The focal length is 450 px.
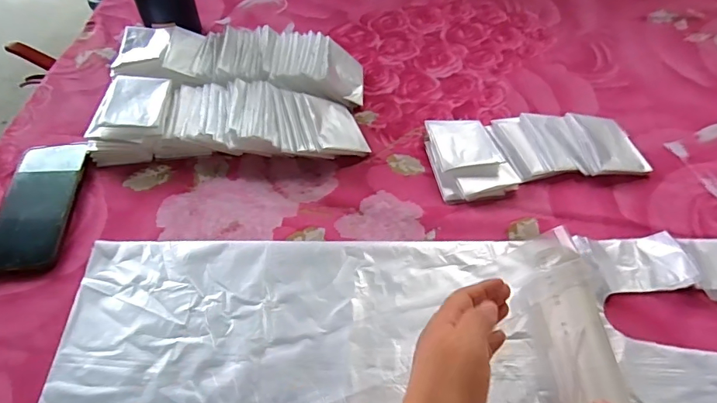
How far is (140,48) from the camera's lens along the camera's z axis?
548mm

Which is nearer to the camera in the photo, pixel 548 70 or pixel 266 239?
pixel 266 239

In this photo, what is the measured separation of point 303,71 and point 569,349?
0.383 metres

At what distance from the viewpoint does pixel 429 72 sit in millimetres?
594

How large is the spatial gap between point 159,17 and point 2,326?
41.3cm

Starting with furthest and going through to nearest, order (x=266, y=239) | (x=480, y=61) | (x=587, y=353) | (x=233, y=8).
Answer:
(x=233, y=8) > (x=480, y=61) > (x=266, y=239) > (x=587, y=353)

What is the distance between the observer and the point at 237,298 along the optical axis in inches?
15.54

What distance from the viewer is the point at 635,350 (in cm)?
37.7

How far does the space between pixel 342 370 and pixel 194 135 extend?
0.940 feet

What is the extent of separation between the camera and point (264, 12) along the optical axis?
67.6 cm

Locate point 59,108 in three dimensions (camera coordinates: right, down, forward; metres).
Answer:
(-0.379, -0.117, 0.551)

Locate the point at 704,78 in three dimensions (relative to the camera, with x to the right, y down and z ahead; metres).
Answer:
(0.422, -0.151, 0.584)

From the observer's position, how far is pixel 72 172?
0.467m

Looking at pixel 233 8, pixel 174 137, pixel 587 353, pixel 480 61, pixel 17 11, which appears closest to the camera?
pixel 587 353

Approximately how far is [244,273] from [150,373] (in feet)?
0.363

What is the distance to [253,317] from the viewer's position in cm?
38.5

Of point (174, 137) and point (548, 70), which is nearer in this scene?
point (174, 137)

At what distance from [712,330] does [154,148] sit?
551 mm

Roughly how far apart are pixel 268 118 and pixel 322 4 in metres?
0.290

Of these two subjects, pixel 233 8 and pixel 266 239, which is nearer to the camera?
pixel 266 239

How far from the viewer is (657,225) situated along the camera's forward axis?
45.4cm

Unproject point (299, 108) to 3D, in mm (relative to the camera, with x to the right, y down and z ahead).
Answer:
(-65, -102, 497)

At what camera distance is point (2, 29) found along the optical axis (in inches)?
66.12
